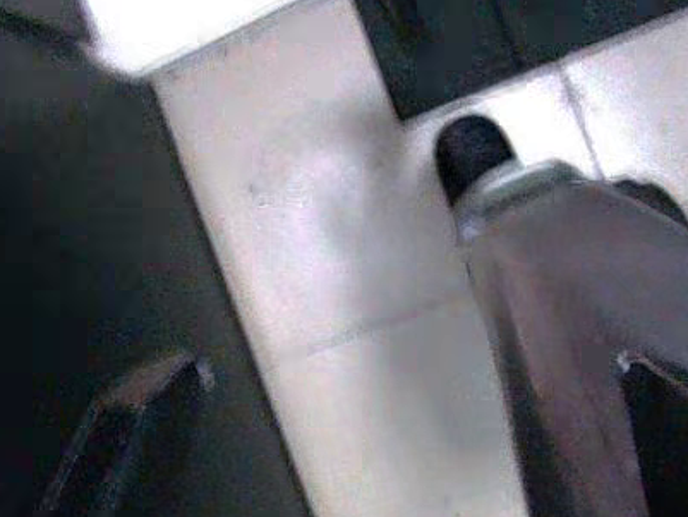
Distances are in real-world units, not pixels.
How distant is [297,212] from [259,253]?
0.057m

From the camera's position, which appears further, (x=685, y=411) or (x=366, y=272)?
(x=366, y=272)

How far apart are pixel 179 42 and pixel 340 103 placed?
155mm

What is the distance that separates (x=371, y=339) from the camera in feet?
2.263

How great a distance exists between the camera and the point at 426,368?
68.4 cm

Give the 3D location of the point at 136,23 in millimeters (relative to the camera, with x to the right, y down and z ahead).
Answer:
(-186, -211, 643)

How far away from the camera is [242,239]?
69.8 centimetres

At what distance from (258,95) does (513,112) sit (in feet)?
0.785

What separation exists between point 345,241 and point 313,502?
0.277 m

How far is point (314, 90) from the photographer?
2.176 ft

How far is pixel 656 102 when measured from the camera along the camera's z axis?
0.599 meters

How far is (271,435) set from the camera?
2.272ft

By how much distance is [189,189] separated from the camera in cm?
70.1

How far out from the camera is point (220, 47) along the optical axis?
0.678 meters

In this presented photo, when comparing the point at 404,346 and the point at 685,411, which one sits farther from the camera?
the point at 404,346

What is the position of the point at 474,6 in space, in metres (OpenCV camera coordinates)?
(0.112, -0.216, 0.605)

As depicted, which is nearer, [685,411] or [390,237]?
[685,411]

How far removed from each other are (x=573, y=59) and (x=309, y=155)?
25.3 centimetres

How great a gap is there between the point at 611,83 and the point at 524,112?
7.8 centimetres

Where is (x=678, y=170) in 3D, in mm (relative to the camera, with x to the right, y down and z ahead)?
(293, -77, 605)

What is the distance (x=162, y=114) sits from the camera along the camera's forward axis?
2.293 ft
